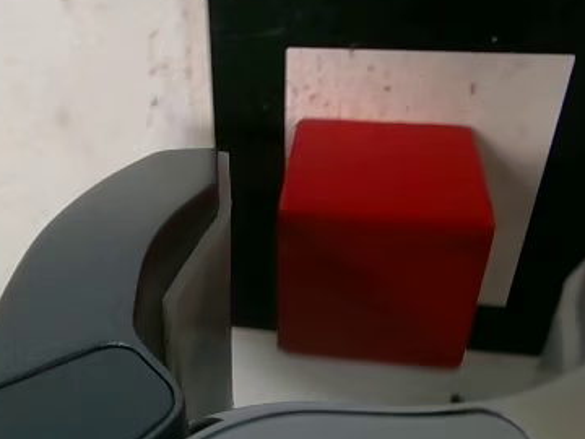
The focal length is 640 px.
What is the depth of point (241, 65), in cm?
14.9
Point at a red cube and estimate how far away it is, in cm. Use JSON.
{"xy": [385, 241], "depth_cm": 12.1}
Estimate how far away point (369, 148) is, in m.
0.140
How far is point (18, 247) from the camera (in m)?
0.197
